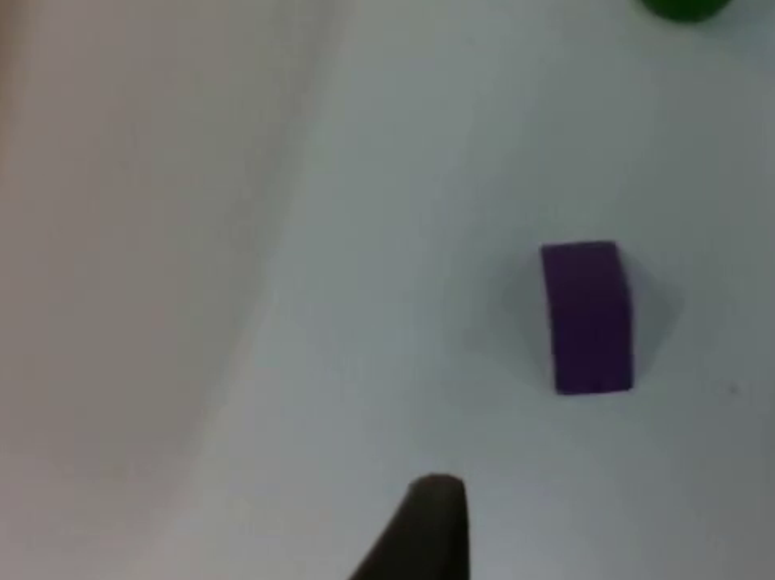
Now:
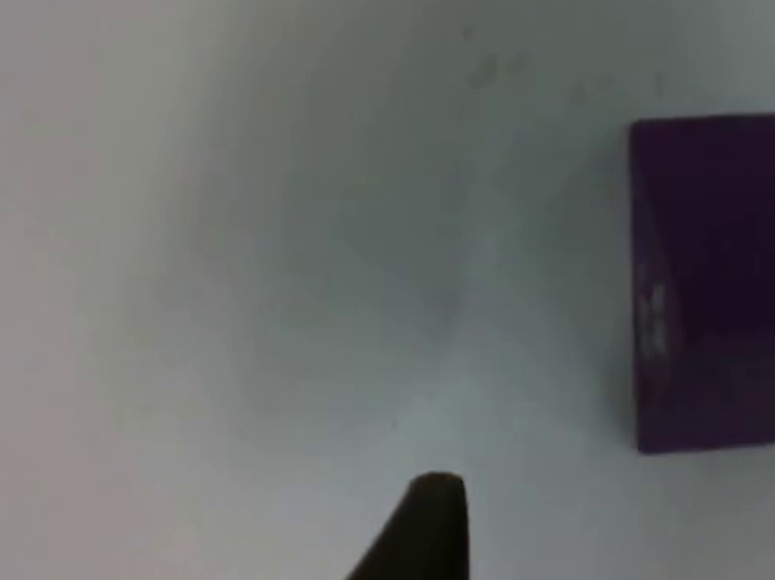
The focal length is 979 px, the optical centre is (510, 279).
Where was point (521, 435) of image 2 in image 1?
[508, 381]
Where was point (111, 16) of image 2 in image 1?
[342, 209]
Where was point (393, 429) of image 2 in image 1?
[449, 376]
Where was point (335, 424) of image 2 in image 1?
[423, 373]
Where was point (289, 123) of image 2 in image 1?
[408, 246]
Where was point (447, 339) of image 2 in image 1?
[473, 335]
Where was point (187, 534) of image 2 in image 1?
[358, 422]
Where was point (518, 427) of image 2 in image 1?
[506, 377]
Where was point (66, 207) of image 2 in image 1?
[319, 281]
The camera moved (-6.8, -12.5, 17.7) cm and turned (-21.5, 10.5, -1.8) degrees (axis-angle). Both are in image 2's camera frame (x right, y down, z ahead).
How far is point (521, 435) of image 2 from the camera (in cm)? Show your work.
Match in image 1: (508, 381)
Lens distortion: small
Corrected for the turn = (508, 381) rotated by (21.5, -10.5, 1.8) degrees = (324, 1)
Parallax in y = 1 - 435 = -434 px
Pixels from centre = 1 - 279 = -278 px
Depth = (focal length * move down - pixels from centre * move ahead) / parallax = (979 * (-12.5) - (-278) * 17.7) / (-434) = (-12237.5 - (-4920.6)) / (-434) = -7316.9 / (-434) = 16.9 cm
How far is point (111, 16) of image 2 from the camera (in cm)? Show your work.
Match in image 1: (342, 209)
Lens distortion: small
Corrected for the turn = (342, 209) rotated by (21.5, -10.5, 1.8) degrees = (126, -216)
Parallax in y = -216 - 16 = -232 px
Pixels from centre = -216 - 279 = -495 px
Depth = (focal length * move down - pixels from centre * move ahead) / parallax = (979 * (-12.5) - (-495) * 17.7) / (-232) = (-12237.5 - (-8761.5)) / (-232) = -3476 / (-232) = 15.0 cm
